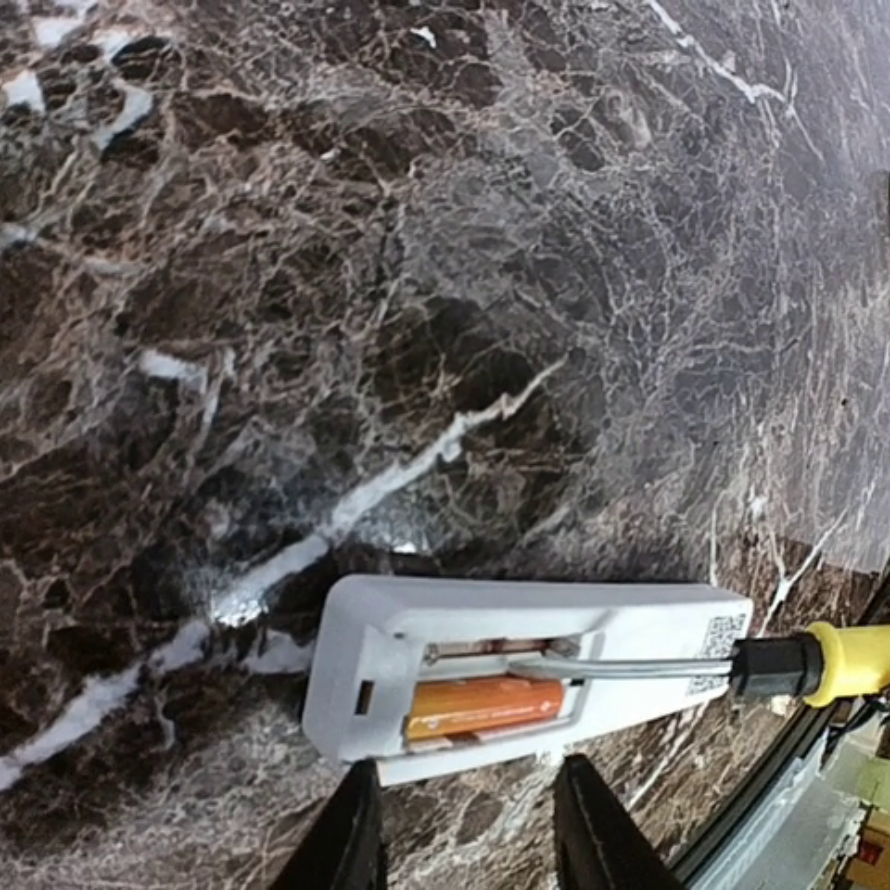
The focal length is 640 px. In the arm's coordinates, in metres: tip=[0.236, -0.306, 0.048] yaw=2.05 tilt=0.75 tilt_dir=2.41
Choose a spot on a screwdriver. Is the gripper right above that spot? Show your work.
Screwdriver: at (820, 666)
Spot straight below the gripper: (408, 738)
Offset right in the picture ≈ 0.069 m
Offset up in the picture ≈ 0.003 m
Picture right, in the arm's axes = (cos(yaw), sin(yaw)) = (cos(2.05), sin(2.05)) = (-0.461, 0.887)
Picture up, in the arm's axes = (-sin(yaw), cos(yaw)) = (-0.887, -0.461)
Move = offset right * picture right + offset up * picture up = 0.069 * (-0.461, 0.887) + 0.003 * (-0.887, -0.461) = (-0.034, 0.060) m
New position = tip + move = (0.236, -0.306) + (-0.034, 0.060) = (0.202, -0.246) m
Length of the move = sqrt((-0.034)^2 + 0.060^2) = 0.069 m
Lined up (within 0.02 m)? 0.069 >= 0.02, so no
